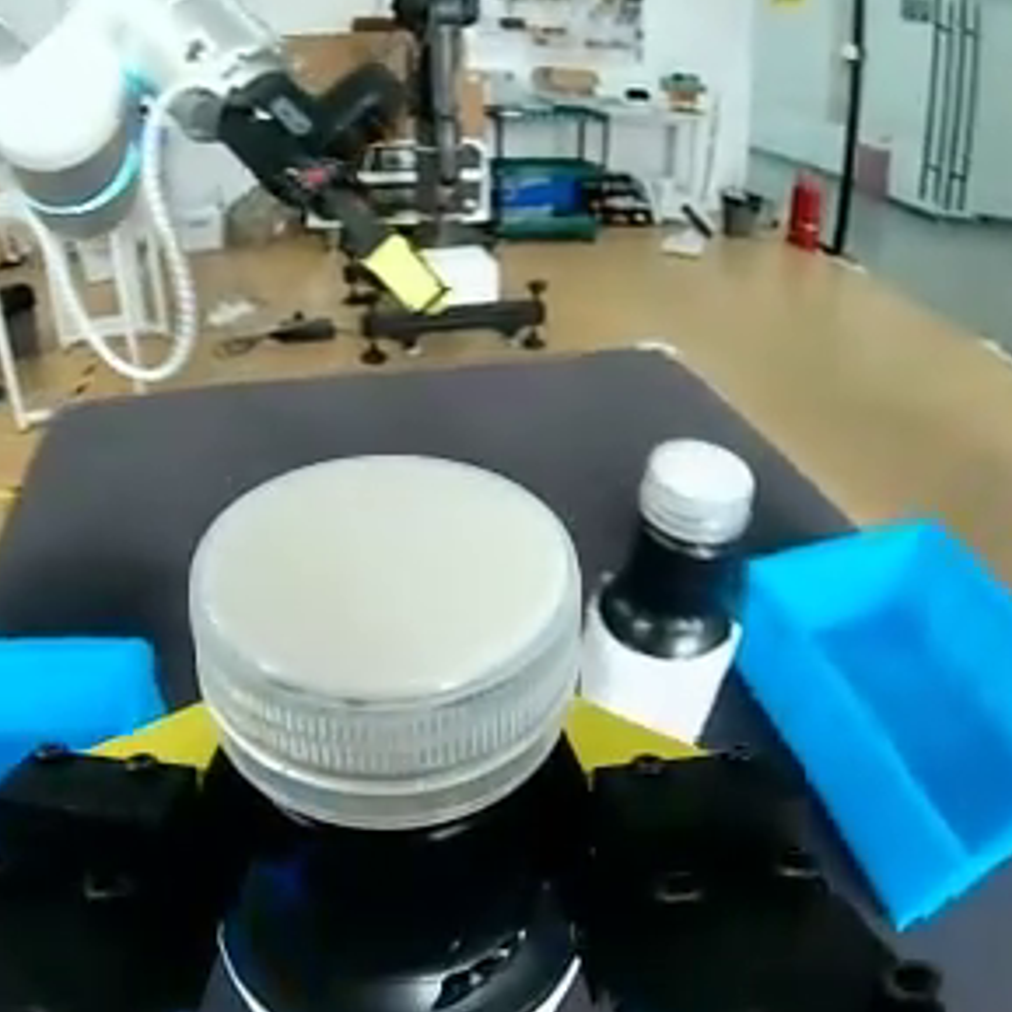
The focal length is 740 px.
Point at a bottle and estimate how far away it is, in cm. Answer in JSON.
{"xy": [660, 621], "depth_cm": 26.8}
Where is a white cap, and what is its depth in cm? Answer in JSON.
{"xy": [379, 597], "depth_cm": 8.0}
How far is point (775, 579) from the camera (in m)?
0.395
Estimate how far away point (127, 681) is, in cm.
33.7
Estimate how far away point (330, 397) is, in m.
0.724
